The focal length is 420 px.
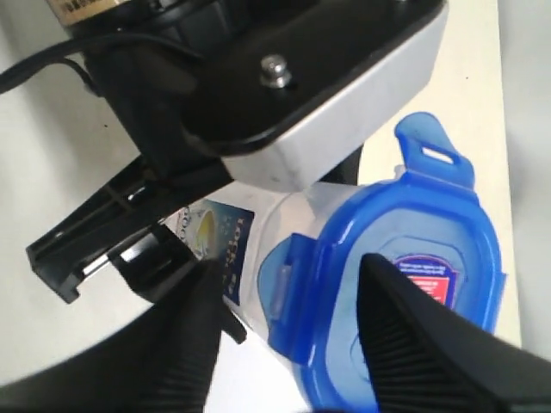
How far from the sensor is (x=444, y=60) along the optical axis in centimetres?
39.4

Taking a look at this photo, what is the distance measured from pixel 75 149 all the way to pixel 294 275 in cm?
16.8

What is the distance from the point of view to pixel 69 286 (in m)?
0.144

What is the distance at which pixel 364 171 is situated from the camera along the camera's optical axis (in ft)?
1.162

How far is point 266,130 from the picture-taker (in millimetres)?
84

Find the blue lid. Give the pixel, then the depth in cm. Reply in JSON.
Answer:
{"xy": [413, 259], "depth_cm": 13.0}

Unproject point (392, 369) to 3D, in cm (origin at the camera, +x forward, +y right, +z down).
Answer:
(8.8, 2.4, 3.7)

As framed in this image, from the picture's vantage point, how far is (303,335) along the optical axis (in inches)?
4.49

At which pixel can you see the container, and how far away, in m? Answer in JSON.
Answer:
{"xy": [284, 216], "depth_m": 0.135}

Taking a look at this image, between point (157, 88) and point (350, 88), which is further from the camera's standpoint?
point (157, 88)

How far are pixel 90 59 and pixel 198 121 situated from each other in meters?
0.047

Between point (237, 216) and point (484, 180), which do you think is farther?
point (484, 180)

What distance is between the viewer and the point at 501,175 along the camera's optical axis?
46.6cm

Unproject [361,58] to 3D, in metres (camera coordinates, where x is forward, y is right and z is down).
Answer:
(0.092, 0.019, -0.029)

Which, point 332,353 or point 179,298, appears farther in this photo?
point 332,353

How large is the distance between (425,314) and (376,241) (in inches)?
1.53

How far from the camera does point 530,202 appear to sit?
0.472 metres

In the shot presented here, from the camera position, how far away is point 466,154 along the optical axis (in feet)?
1.403

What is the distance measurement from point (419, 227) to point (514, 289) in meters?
0.458
